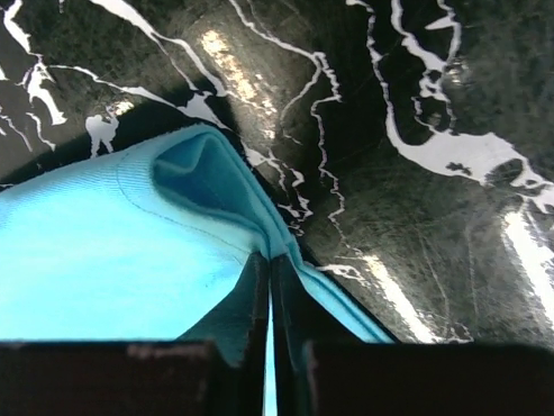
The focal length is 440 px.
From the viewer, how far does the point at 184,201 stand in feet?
0.41

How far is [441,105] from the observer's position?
0.350ft

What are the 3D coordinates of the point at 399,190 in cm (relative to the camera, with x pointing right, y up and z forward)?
(3.5, 0.5, 12.5)

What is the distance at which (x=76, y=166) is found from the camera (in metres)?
0.13

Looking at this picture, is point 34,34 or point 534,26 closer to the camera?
point 534,26

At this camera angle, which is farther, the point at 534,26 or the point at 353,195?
the point at 353,195

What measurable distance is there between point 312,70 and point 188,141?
3.8cm

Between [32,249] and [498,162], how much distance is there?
155 mm

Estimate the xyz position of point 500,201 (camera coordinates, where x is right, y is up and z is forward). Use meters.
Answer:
(0.062, 0.002, 0.121)

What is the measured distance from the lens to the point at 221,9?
10.2cm

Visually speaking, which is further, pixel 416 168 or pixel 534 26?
pixel 416 168

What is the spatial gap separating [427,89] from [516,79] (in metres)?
0.02

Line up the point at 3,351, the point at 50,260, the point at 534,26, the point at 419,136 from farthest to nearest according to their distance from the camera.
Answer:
the point at 50,260
the point at 419,136
the point at 534,26
the point at 3,351

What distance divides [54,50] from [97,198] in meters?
0.04

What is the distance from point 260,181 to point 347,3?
0.183 feet

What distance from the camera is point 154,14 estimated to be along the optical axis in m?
0.11

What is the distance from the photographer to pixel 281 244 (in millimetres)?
140

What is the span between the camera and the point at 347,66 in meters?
0.10

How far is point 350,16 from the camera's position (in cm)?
9.8

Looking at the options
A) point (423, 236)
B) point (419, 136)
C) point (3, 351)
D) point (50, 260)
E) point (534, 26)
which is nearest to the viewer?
point (3, 351)

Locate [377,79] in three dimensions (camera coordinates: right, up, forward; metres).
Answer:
(0.024, 0.031, 0.106)

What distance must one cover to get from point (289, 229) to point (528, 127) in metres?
0.07

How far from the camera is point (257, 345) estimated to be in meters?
0.08
